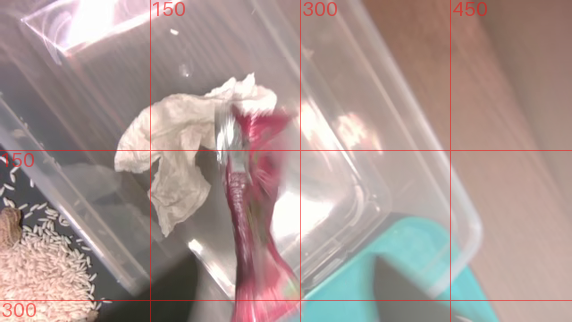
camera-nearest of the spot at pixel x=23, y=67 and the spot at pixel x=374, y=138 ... spot at pixel x=23, y=67
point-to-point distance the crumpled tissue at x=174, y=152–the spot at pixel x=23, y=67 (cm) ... 12.4
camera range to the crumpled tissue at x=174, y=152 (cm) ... 21.6
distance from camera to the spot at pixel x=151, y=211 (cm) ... 23.1
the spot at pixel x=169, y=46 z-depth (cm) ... 23.8
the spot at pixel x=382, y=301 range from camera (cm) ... 7.5
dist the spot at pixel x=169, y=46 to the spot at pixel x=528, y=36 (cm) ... 36.4
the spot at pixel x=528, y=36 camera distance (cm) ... 30.7
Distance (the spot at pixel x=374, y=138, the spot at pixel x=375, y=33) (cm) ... 11.0
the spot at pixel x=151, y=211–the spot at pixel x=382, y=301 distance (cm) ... 20.5
